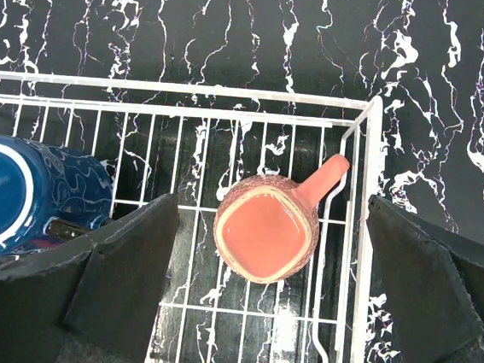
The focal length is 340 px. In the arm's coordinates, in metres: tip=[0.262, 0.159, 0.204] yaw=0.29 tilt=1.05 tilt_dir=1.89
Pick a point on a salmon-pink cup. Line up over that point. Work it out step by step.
Salmon-pink cup: at (265, 224)
Spot straight below the gripper: (275, 209)
Gap right in the image ≈ -0.006 m
Gap up in the image ≈ -0.009 m
Image right, in the arm's axes = (cos(yaw), sin(yaw)) = (cos(0.29), sin(0.29)) = (0.958, 0.286)
Image up, in the arm's axes = (-sin(yaw), cos(yaw)) = (-0.286, 0.958)
Move = gap right × image right + gap up × image up = -0.006 × (0.958, 0.286) + (-0.009) × (-0.286, 0.958) = (-0.003, -0.010) m
Target = tip + move = (0.262, 0.159) + (-0.003, -0.010) = (0.259, 0.149) m
Length of the move = √((-0.003)² + (-0.010)²) = 0.010 m
Lined up to begin with (within 0.02 m)? 0.010 < 0.02, so yes
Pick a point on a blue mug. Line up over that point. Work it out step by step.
Blue mug: at (53, 188)
Spot straight below the gripper: (275, 209)
Gap right in the image ≈ -0.154 m
Gap up in the image ≈ 0.016 m
Image right, in the arm's axes = (cos(yaw), sin(yaw)) = (cos(0.29), sin(0.29)) = (0.958, 0.286)
Image up, in the arm's axes = (-sin(yaw), cos(yaw)) = (-0.286, 0.958)
Move = gap right × image right + gap up × image up = -0.154 × (0.958, 0.286) + 0.016 × (-0.286, 0.958) = (-0.152, -0.029) m
Target = tip + move = (0.262, 0.159) + (-0.152, -0.029) = (0.110, 0.130) m
Length of the move = √((-0.152)² + (-0.029)²) = 0.155 m
Lined up to begin with (within 0.02 m)? 0.155 ≥ 0.02, so no
